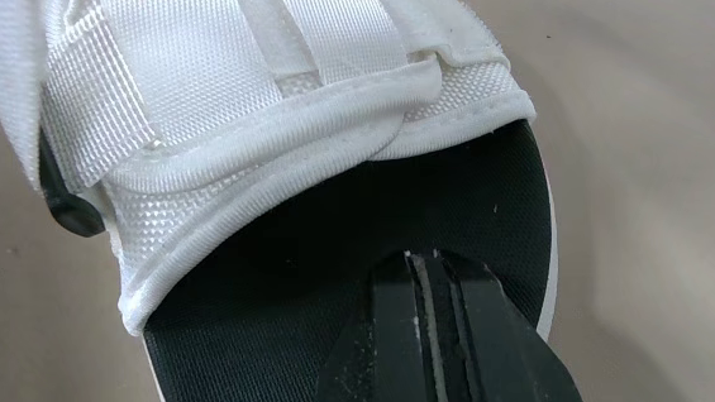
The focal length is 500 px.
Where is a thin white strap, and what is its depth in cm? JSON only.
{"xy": [184, 37], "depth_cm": 8.5}
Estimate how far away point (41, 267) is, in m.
0.123
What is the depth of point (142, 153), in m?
0.081
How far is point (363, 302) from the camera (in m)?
0.073
